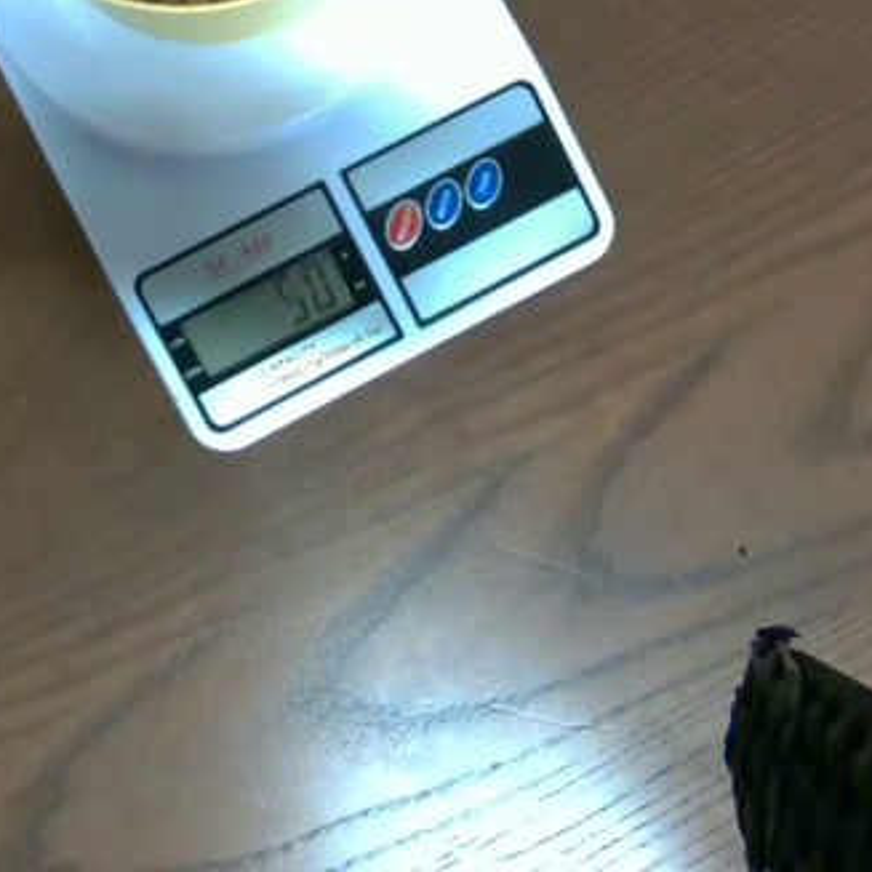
> What's the approach-axis offset to the display @ [300, 297] from the fingertips?
~18.7 centimetres
> Q: lateral offset of the display @ [300, 297] from the end effector's fingertips.
left 1.0 centimetres
> How far the fingers are from the white scale @ [388, 206]?
~20.1 centimetres
